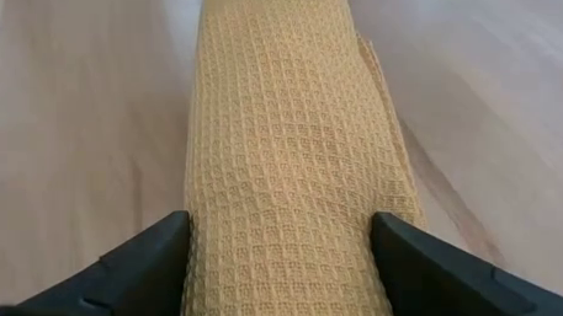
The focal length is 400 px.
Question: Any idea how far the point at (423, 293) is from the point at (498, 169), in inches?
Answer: 4.0

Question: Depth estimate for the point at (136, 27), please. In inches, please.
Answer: 7.9

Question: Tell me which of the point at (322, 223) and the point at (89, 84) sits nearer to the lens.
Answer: point at (322, 223)

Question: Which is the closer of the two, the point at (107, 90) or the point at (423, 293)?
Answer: point at (423, 293)

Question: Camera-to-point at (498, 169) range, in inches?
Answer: 6.5

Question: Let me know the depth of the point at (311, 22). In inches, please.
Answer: 5.9

